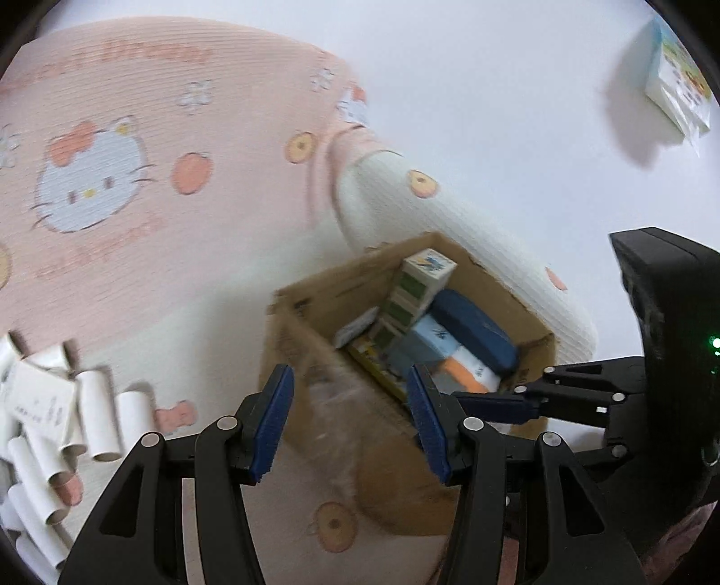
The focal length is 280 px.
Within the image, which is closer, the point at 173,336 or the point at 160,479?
the point at 160,479

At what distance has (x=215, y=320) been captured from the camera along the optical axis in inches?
14.15

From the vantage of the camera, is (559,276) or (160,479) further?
(559,276)

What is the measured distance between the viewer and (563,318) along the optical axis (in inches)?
12.30

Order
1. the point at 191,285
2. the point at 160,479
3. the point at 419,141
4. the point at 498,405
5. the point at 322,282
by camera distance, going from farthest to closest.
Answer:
the point at 419,141
the point at 191,285
the point at 322,282
the point at 498,405
the point at 160,479

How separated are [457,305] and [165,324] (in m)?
0.404

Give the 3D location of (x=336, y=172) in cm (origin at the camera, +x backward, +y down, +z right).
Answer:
(-44.2, -22.2, -3.1)

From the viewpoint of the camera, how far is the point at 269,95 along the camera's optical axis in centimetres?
35.2

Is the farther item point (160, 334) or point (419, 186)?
point (419, 186)

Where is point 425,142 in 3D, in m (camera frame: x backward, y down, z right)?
(-0.435, -0.289, 0.130)

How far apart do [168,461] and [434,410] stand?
0.087m

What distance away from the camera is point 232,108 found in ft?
1.052

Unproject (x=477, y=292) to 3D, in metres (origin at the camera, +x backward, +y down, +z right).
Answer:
(-0.363, -0.011, 0.173)

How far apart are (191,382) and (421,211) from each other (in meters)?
0.395

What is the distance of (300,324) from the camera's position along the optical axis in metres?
0.178

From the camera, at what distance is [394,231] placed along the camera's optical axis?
433 mm

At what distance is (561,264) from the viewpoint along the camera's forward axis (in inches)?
14.55

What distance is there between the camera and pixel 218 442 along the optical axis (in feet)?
0.209

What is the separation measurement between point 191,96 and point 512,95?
0.504m

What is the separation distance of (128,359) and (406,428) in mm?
342

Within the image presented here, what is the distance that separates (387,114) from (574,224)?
399 millimetres

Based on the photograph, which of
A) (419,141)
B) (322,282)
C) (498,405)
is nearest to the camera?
(498,405)

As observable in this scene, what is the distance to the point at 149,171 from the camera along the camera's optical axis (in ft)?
0.894
